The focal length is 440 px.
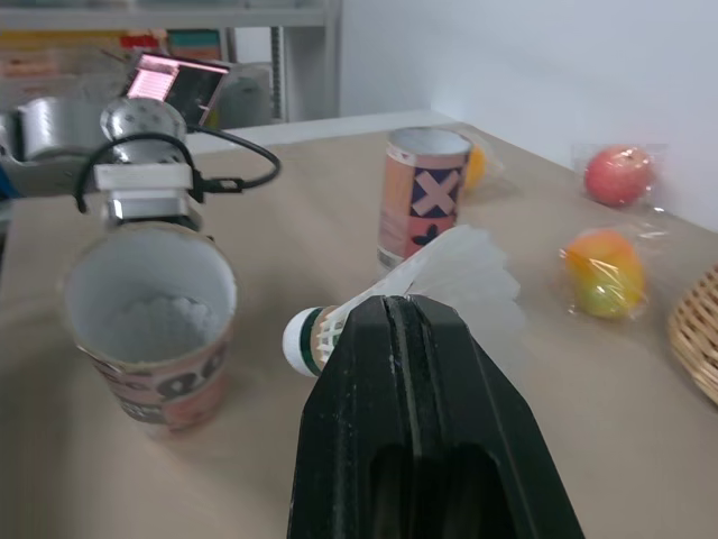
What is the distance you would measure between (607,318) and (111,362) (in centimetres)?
36.9

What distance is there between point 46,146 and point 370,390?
0.310m

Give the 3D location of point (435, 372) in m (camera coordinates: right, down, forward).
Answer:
(0.011, 0.015, 0.066)

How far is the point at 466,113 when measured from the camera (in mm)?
784

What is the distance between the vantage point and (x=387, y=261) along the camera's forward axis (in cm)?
34.9

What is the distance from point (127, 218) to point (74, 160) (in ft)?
0.265

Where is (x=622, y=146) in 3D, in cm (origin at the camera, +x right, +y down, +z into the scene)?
(31.3, -14.7, 52.5)

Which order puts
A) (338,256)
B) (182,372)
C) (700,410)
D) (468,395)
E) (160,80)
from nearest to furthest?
1. (468,395)
2. (182,372)
3. (700,410)
4. (338,256)
5. (160,80)

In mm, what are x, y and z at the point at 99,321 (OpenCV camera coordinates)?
(-128, 26, 215)

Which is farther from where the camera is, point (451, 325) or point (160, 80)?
point (160, 80)

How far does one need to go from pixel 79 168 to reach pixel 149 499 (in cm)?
21.0

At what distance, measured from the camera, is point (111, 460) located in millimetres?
249

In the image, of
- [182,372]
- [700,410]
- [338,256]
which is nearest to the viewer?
[182,372]

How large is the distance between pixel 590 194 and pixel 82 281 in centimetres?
54.7

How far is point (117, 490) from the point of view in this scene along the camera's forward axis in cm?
23.6

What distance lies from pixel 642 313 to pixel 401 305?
1.253 feet

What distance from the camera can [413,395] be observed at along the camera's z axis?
62 mm

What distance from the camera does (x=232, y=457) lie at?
9.99 inches

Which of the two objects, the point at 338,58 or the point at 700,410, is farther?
the point at 338,58

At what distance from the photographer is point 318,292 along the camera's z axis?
0.383m

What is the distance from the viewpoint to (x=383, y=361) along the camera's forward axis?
68 mm

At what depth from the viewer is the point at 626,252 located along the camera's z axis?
358mm

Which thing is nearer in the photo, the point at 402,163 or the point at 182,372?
the point at 182,372
